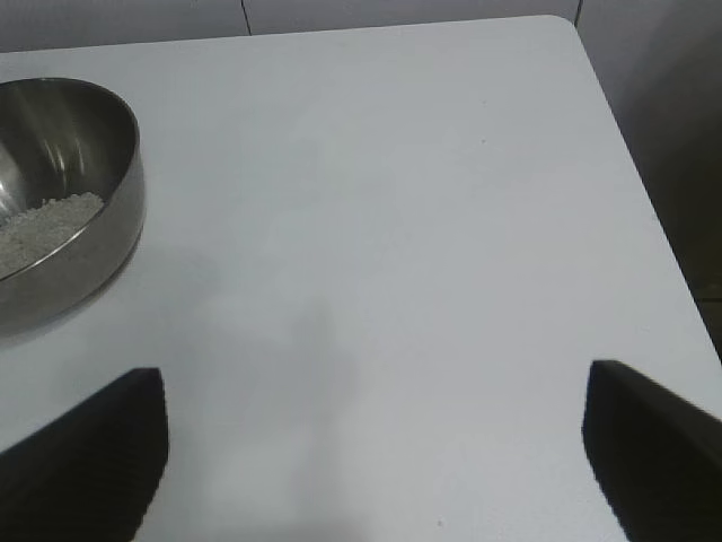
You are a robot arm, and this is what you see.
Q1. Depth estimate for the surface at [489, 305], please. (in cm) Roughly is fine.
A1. 37

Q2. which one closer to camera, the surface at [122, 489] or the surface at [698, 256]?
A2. surface at [122, 489]

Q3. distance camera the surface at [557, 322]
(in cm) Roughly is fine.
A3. 36

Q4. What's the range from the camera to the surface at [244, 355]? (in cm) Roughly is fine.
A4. 36

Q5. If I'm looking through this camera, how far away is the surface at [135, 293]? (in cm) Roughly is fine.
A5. 39

